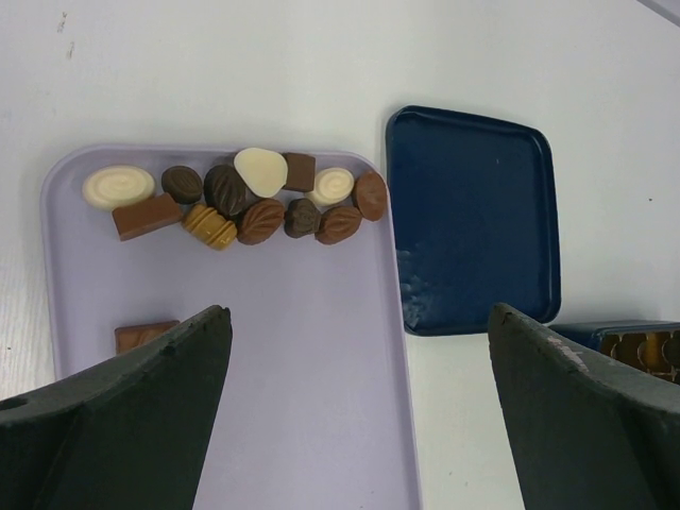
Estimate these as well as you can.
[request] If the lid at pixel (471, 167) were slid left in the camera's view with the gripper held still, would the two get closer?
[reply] yes
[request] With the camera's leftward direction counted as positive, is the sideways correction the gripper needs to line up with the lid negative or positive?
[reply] negative
